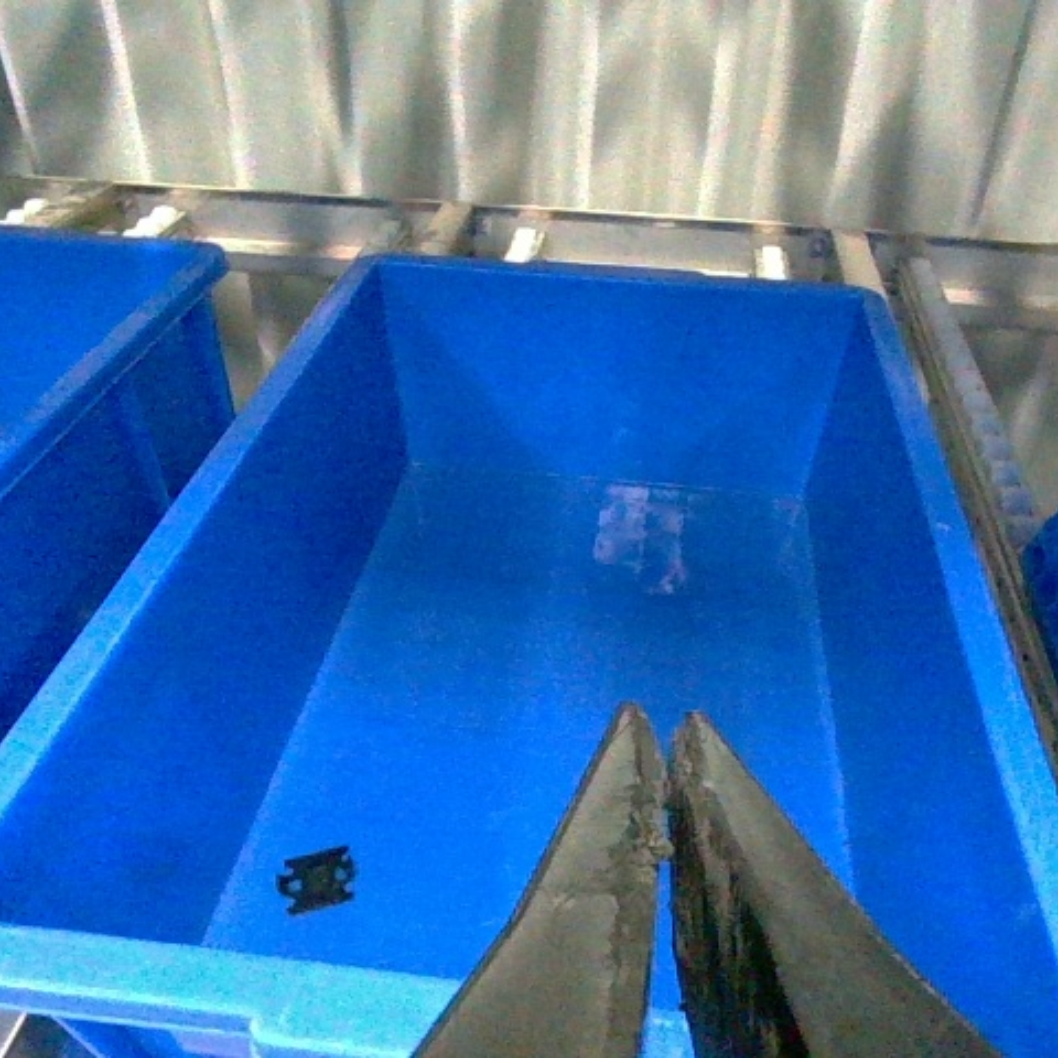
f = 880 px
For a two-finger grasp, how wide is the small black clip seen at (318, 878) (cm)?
3.8 cm
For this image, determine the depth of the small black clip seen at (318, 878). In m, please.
0.428 m
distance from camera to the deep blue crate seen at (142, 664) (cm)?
34.9 cm
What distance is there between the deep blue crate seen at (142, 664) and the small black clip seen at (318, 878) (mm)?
148 mm
